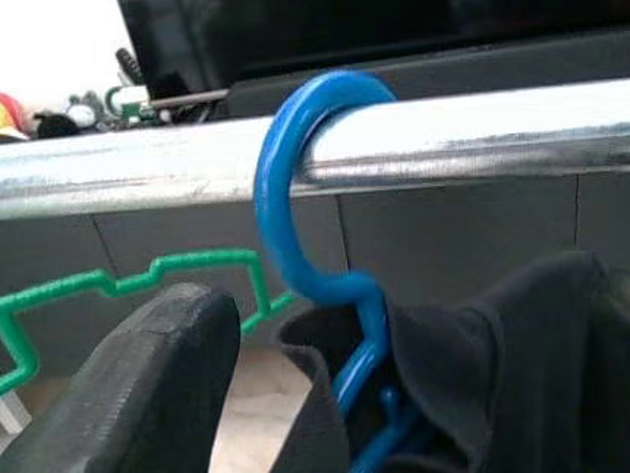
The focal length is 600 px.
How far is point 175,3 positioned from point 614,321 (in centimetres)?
107.3

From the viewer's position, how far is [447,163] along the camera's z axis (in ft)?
0.40

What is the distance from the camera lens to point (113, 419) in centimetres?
6.4

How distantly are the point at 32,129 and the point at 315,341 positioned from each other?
127.0 cm

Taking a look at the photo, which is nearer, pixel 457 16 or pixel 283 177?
pixel 283 177

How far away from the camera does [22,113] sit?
4.154 ft

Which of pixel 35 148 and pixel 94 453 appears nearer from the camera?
pixel 94 453

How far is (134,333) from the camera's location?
79 millimetres

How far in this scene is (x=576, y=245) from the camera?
0.90 m

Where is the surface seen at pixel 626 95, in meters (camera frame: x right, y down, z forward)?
(0.061, -0.028, 0.111)

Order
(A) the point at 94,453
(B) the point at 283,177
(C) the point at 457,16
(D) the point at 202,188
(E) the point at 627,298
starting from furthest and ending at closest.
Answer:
1. (C) the point at 457,16
2. (D) the point at 202,188
3. (B) the point at 283,177
4. (E) the point at 627,298
5. (A) the point at 94,453

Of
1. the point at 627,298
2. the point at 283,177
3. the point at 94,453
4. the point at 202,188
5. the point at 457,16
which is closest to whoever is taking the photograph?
the point at 94,453

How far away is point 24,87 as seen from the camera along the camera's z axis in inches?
50.01

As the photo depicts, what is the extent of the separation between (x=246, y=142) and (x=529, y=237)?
0.85 meters

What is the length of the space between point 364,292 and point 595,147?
54 millimetres

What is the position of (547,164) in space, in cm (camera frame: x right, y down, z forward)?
(4.7, -1.4, 11.6)

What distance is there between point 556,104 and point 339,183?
0.05 meters

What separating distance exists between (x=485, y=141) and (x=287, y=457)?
0.233 ft

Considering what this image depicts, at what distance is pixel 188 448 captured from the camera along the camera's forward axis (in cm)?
7.8

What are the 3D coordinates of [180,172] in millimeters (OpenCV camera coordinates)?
(-30, -14, 142)

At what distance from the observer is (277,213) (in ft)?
0.36

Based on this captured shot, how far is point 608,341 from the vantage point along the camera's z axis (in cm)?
8.8

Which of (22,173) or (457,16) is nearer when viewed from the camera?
(22,173)
